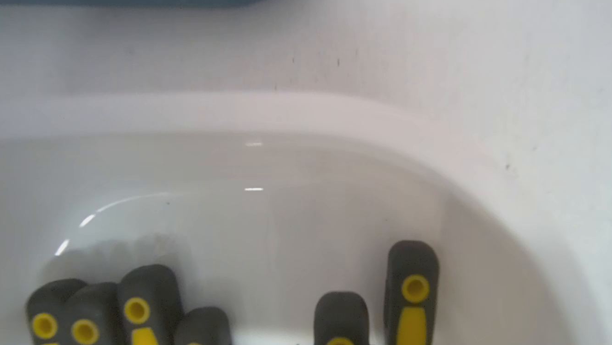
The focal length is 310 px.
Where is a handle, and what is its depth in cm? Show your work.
Location: (413, 262)
Edges: (385, 332), (432, 336)
Span in pixels = √((432 - 385)² + (336 - 332)²) = 47 px
Physical span ≈ 1.5 cm
Distance from the camera = focal length · physical span / span in pixels = 310 · 1.5 / 47 = 9.9 cm
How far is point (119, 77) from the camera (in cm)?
11.3
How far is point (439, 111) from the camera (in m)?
0.110
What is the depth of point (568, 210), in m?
0.110
